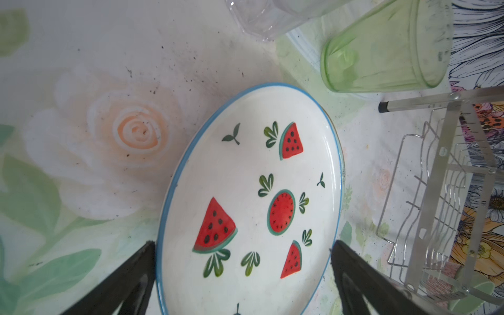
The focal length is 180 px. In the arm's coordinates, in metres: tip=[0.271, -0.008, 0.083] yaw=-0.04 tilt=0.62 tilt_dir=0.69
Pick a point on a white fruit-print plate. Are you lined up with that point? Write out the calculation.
White fruit-print plate: pixel (252, 206)
Where the gripper would land, going straight down: (212, 215)
Offset right in the image ≈ 0.040 m
Offset up in the image ≈ -0.001 m
Image right, in the arm's axes = (cos(yaw), sin(yaw)) = (cos(-0.04), sin(-0.04)) = (0.999, -0.040)
Image up, in the arm's axes = (-sin(yaw), cos(yaw)) = (0.040, 0.999)
Move = offset right · image right + offset up · image up = 0.040 · (0.999, -0.040) + (-0.001) · (0.040, 0.999) = (0.040, -0.003) m
Target = tip + move = (0.271, -0.008) + (0.040, -0.003) = (0.311, -0.011) m
Length of the move = √(0.040² + (-0.003)²) = 0.040 m
Lined up (within 0.02 m)? 0.040 ≥ 0.02, so no
